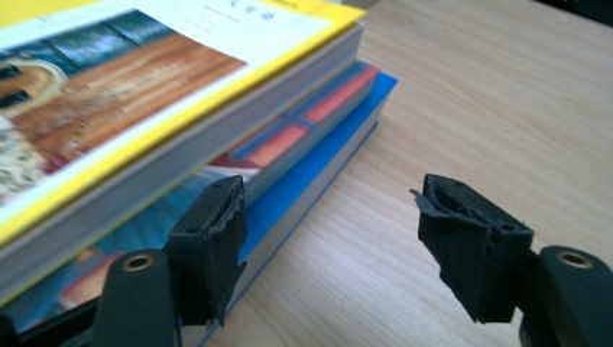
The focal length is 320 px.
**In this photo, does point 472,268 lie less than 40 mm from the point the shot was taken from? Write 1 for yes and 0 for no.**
0

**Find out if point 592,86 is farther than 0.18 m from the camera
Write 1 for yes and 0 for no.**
1

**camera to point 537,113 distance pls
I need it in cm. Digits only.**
24.4

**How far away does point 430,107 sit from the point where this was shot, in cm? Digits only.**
23.4

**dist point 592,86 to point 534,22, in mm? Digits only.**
113

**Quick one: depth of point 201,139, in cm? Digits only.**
10.5

